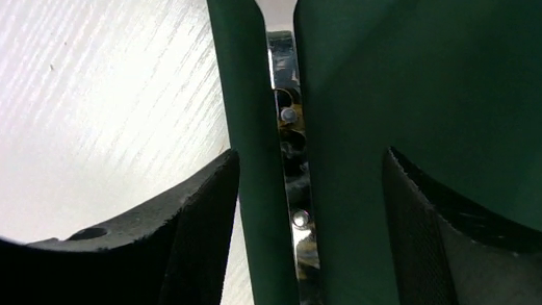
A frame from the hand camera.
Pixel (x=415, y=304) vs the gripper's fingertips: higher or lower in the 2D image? lower
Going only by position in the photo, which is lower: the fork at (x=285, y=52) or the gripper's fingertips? the gripper's fingertips
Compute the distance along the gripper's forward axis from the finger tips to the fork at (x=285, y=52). roughly 0.049 metres
